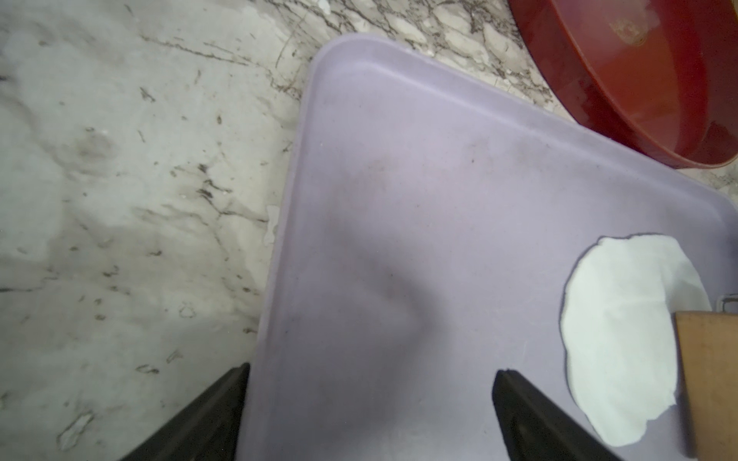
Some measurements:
are my fingertips right of the dough? Reply YES or NO.
Answer: NO
To open up space between the gripper and the red round tray @ (636, 63), which way should the gripper move sideways?
Answer: Left
Down or up in the picture: which way must the red round tray @ (636, 63) go to end up at the dough?
Answer: Down
